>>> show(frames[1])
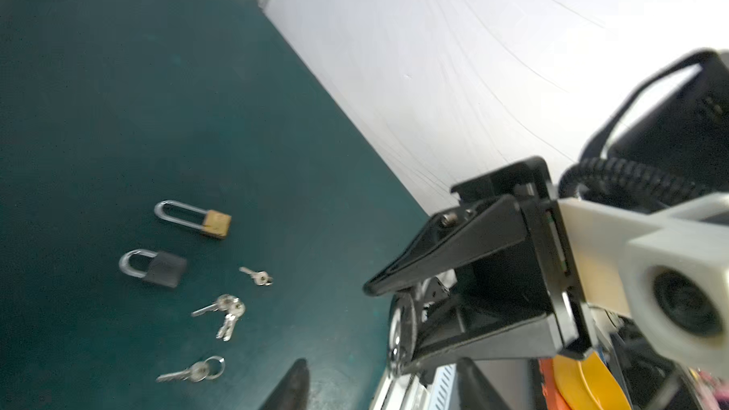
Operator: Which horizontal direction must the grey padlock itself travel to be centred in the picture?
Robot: right
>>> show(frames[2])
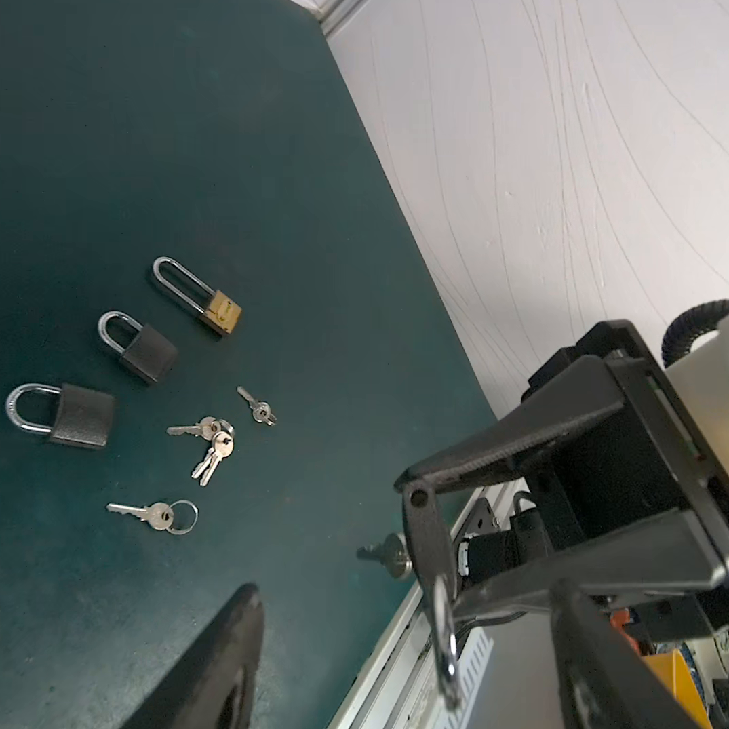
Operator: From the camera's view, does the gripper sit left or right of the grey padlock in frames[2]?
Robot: right
